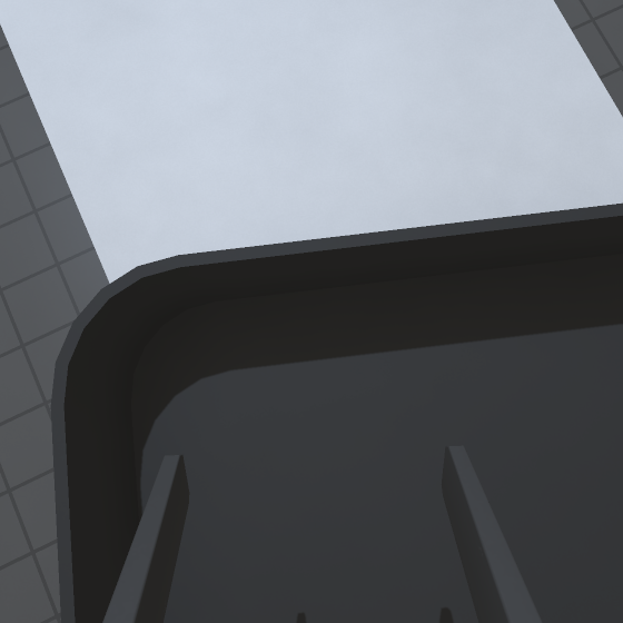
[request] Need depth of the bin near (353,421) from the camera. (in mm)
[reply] 228mm.
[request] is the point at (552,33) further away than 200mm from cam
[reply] Yep.
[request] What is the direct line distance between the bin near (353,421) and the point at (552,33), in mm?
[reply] 192mm.
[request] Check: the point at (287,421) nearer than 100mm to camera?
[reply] Nope.
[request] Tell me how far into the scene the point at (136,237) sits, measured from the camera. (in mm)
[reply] 243mm.
